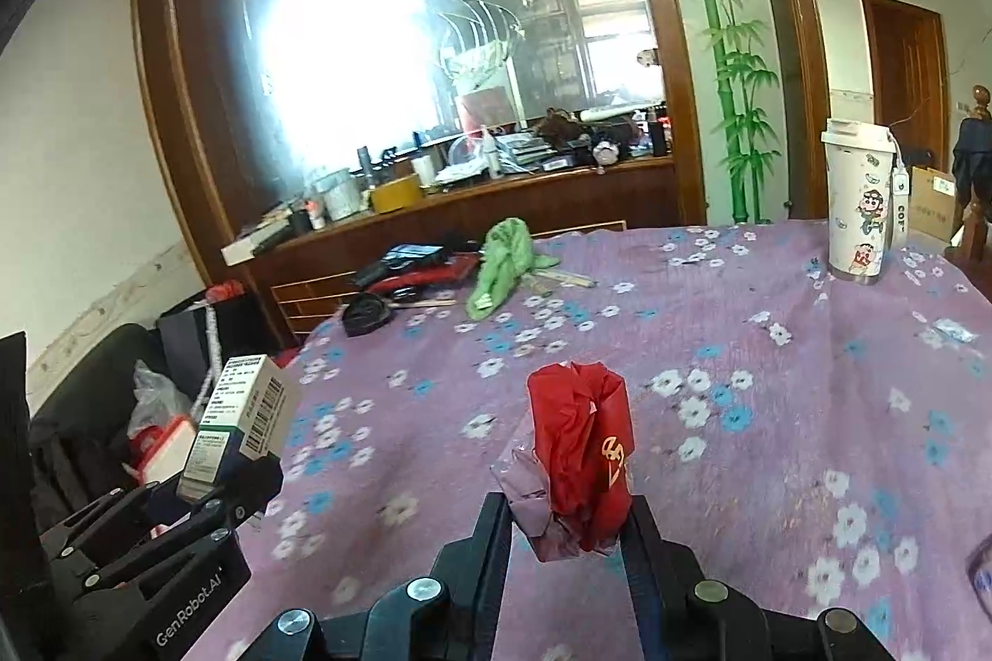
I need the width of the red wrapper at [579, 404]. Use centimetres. Maybe 2.4cm.
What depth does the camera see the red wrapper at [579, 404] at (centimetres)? 10.5cm, roughly.
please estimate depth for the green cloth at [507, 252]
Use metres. Looks like 0.520m.
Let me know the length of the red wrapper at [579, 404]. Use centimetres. About 4.6cm.
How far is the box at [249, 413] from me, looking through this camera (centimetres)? Roughly 16.2cm.
